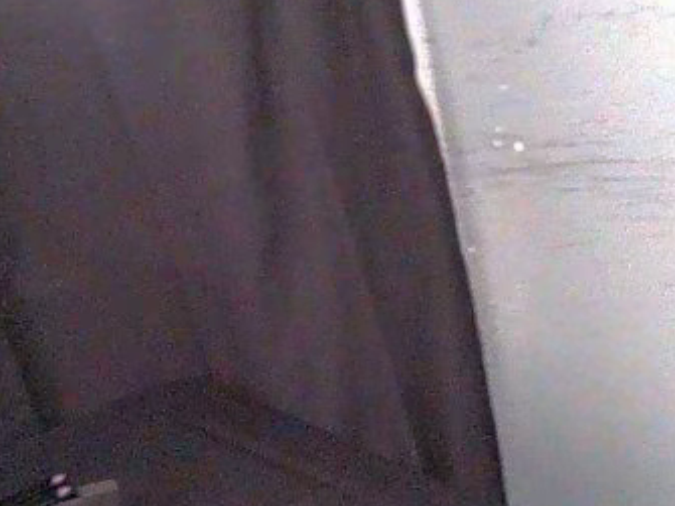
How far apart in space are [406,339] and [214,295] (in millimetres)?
226

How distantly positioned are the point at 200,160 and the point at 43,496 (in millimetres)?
507

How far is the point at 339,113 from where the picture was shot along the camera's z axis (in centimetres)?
86.3

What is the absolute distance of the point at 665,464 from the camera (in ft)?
2.613

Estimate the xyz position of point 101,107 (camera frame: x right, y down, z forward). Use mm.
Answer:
(-244, -150, 804)

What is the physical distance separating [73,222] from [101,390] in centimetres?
18.8

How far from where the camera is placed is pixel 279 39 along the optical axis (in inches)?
33.10

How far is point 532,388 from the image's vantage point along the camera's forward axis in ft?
2.961

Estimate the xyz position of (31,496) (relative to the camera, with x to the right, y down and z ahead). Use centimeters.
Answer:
(-15.8, 12.6, 39.4)

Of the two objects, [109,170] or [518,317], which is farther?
[518,317]

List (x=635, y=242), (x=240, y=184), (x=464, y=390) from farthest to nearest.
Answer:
(x=464, y=390), (x=240, y=184), (x=635, y=242)

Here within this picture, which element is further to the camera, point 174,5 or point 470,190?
point 470,190

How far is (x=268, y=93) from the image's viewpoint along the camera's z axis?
0.850 metres

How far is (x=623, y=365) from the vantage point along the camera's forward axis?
80.1cm

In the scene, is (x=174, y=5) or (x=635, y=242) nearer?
(x=635, y=242)

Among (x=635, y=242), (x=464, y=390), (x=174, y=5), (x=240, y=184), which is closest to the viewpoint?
(x=635, y=242)

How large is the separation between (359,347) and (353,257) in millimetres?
109

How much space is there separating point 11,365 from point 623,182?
625 mm

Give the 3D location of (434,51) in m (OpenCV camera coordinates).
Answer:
(0.102, -0.216, 0.866)

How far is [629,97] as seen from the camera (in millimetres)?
709

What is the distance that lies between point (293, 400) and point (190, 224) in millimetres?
239

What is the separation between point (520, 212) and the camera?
0.841 m

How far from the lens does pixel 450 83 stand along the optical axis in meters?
0.863
